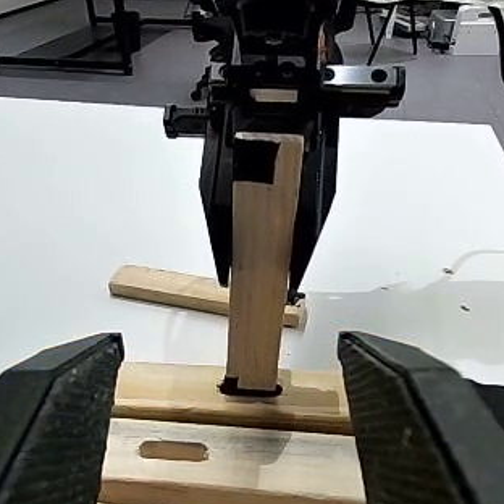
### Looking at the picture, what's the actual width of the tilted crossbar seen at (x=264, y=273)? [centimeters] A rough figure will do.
Side to side, the width of the tilted crossbar seen at (x=264, y=273) is about 2 cm.

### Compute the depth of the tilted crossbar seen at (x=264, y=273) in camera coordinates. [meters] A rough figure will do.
The tilted crossbar seen at (x=264, y=273) is at a depth of 0.20 m.

